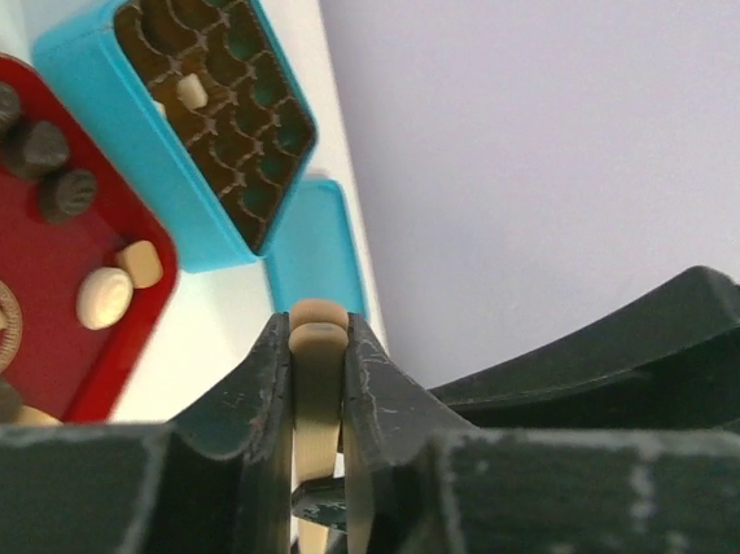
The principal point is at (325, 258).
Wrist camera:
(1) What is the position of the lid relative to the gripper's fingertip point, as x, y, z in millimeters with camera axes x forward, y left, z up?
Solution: [421, 11, 6]
